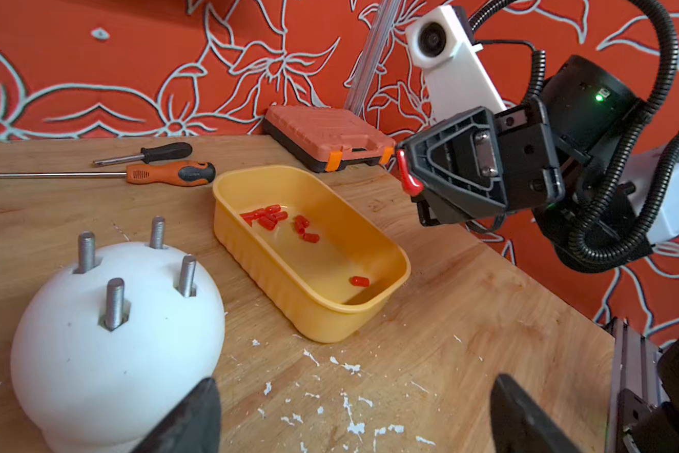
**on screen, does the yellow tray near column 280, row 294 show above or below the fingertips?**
In the picture, the yellow tray near column 280, row 294 is above the fingertips.

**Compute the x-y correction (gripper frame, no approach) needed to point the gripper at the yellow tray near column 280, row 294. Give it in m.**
Go 0.076 metres left and 0.160 metres down.

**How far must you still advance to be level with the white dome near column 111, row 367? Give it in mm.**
About 63 millimetres along the axis.

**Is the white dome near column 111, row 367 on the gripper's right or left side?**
Left, no doubt.

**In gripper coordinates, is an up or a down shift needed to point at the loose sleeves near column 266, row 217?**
The gripper should go down.

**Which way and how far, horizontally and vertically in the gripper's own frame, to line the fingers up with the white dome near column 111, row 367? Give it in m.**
The gripper should go 0.128 metres left and 0.070 metres down.

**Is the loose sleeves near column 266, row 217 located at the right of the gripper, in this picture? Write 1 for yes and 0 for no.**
0

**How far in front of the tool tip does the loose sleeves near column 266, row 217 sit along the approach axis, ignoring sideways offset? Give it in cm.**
Still 36.4 centimetres.

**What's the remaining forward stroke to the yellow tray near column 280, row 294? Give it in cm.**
21.7 centimetres.

